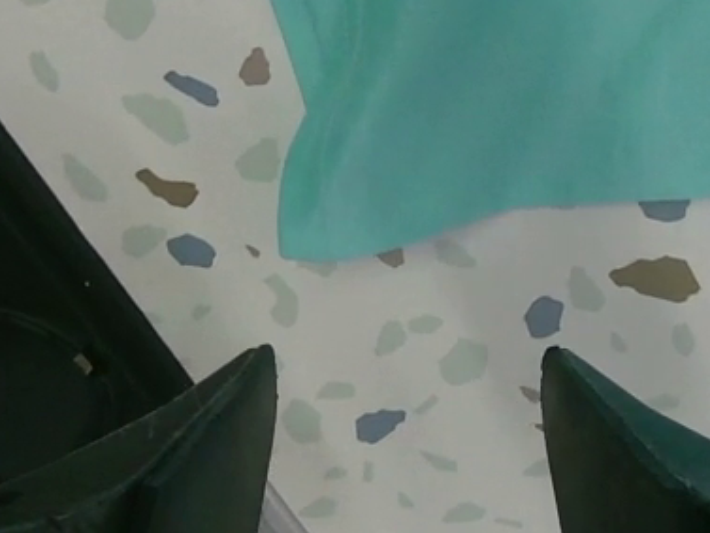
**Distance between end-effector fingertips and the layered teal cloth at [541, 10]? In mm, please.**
~101 mm

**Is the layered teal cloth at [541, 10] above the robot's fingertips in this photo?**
yes

